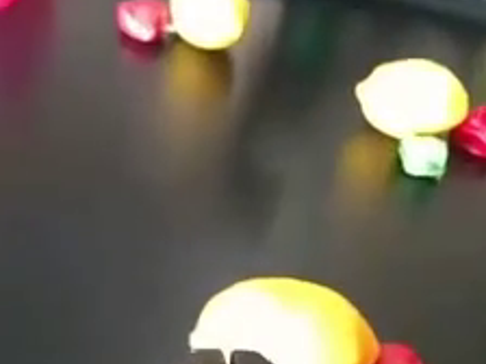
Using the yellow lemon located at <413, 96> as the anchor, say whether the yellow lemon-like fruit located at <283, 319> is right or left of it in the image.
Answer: left
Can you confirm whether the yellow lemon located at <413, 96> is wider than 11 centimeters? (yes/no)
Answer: no
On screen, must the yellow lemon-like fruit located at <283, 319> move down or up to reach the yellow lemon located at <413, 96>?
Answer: up
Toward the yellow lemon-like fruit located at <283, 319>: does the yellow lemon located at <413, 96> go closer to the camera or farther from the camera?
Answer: closer
